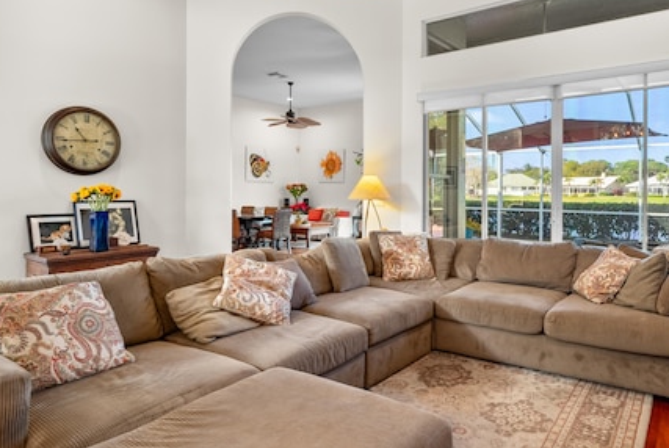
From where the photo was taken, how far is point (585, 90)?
4.00 meters

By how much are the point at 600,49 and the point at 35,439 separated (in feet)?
15.1

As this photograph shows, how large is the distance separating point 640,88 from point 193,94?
4114 mm

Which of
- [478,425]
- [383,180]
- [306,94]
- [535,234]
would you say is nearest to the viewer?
[478,425]

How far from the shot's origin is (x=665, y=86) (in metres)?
3.56

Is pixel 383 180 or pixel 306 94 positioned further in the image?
pixel 306 94

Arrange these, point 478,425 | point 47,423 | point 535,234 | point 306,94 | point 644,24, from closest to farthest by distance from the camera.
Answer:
1. point 47,423
2. point 478,425
3. point 644,24
4. point 535,234
5. point 306,94

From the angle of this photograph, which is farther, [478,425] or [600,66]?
[600,66]

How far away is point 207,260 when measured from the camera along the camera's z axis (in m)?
2.96

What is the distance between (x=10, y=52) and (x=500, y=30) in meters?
4.23

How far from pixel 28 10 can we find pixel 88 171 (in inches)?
48.8

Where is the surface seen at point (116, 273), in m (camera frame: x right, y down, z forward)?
(-1.09, 0.24, 2.54)

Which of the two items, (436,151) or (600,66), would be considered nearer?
(600,66)

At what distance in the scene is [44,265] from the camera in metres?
3.51

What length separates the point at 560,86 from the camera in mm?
4157

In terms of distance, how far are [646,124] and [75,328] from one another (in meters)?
4.31

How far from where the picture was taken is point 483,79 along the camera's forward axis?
463cm

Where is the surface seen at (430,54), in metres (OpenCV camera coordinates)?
(1.11, -1.95, 5.10)

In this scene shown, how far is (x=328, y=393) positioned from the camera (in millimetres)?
1801

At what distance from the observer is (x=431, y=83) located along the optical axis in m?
5.04

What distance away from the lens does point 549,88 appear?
4.23 meters

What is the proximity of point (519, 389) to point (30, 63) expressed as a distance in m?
4.14

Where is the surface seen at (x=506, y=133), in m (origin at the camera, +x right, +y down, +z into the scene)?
(1.84, -0.96, 4.68)
